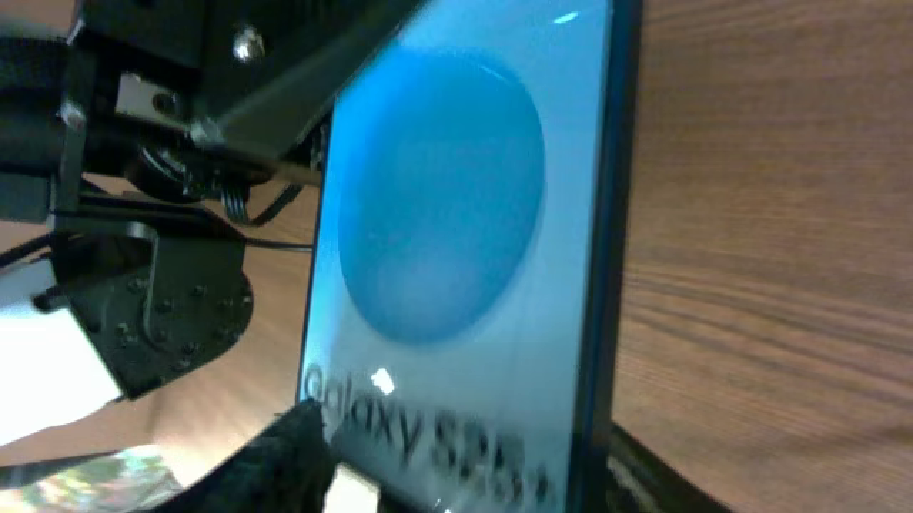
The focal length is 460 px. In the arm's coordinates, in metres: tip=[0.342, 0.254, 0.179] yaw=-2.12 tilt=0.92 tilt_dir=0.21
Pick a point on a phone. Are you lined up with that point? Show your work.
Phone: pixel (461, 325)
Spot straight below the gripper: (451, 424)
Gap right in the image ~ 0.014 m
Gap up in the image ~ 0.019 m
Image right, in the arm's axes = (cos(yaw), sin(yaw)) = (cos(-2.12), sin(-2.12)) = (-0.522, -0.853)
Image up, in the arm's axes = (-sin(yaw), cos(yaw)) = (0.853, -0.522)
Move = gap right * image right + gap up * image up = 0.014 * (-0.522, -0.853) + 0.019 * (0.853, -0.522) = (0.009, -0.022) m
Goal = tip + move = (0.342, 0.254) + (0.009, -0.022) = (0.351, 0.232) m
Distance to move = sqrt(0.009**2 + (-0.022)**2) = 0.024 m
Lined up (within 0.02 m)? 0.024 >= 0.02, so no
